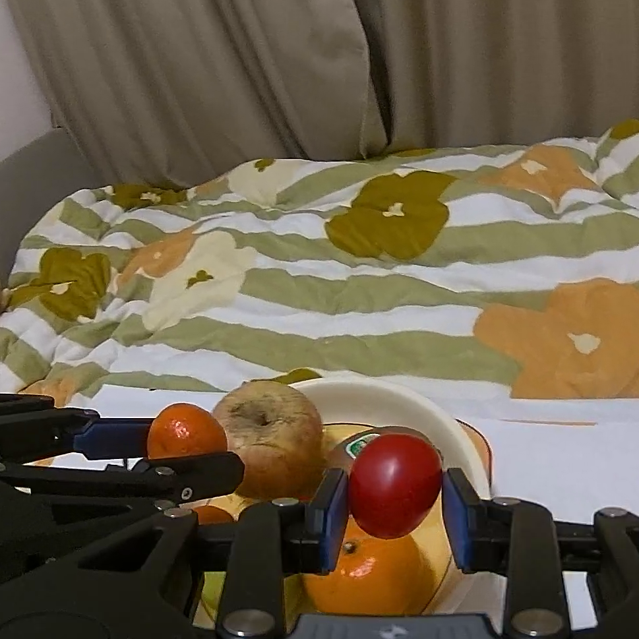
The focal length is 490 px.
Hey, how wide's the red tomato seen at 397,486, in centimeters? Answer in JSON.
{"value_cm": 2.8}
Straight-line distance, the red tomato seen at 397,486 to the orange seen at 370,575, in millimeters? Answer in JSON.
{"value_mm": 89}
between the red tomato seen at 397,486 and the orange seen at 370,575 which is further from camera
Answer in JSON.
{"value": "orange"}
